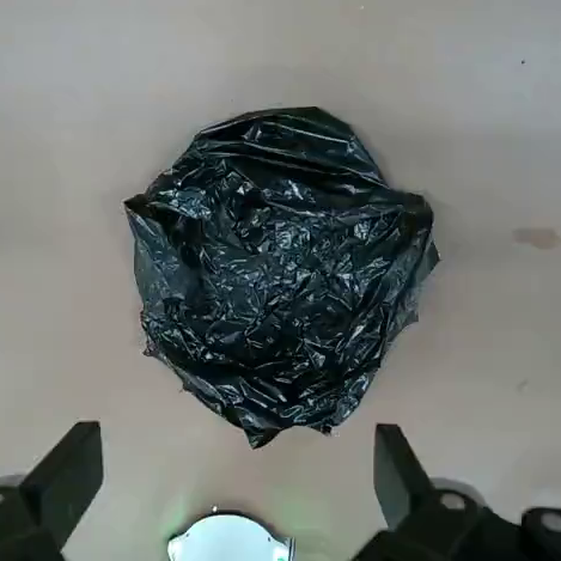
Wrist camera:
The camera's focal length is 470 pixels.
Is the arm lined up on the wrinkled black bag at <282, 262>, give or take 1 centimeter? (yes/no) no
